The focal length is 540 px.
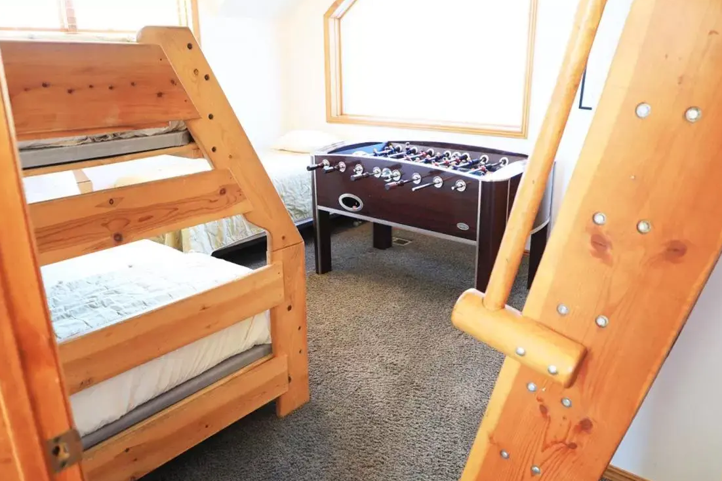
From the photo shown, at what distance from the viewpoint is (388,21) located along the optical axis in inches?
164

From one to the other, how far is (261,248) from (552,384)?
3.21 metres

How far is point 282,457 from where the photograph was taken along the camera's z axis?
1.85 metres

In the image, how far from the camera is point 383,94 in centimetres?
435

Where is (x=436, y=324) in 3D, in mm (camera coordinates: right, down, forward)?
(387, 429, 2780)

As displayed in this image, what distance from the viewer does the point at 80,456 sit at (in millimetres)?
649

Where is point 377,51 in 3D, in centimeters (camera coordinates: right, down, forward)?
(13, -151, 430)

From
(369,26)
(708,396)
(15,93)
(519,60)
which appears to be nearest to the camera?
(15,93)

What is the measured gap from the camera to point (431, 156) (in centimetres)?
325

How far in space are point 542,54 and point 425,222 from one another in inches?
55.3

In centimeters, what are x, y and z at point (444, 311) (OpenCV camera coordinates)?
(45, 38, 292)

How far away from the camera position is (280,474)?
5.83 ft

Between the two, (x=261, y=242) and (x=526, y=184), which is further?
(x=261, y=242)

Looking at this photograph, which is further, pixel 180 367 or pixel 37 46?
pixel 180 367

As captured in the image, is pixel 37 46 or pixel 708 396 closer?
pixel 37 46

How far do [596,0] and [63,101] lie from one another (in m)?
1.15

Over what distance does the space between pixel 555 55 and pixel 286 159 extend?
1982 mm

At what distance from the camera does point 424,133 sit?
4.05 metres

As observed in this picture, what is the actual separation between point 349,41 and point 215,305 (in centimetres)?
332

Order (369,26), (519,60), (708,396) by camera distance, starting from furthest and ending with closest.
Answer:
(369,26) → (519,60) → (708,396)

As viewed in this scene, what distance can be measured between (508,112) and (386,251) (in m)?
1.28

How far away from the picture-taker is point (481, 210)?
2619 mm

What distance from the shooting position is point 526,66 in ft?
11.2
